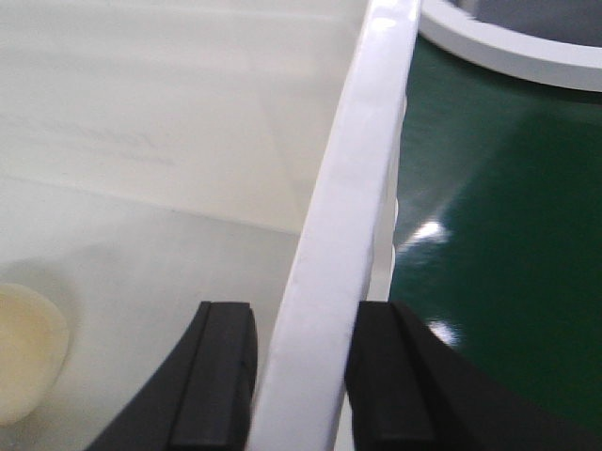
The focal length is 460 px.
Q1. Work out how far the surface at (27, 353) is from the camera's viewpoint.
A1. 298mm

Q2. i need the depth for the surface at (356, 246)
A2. 109mm

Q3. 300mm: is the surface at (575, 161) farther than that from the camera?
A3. Yes

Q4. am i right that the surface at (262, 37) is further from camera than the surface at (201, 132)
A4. No

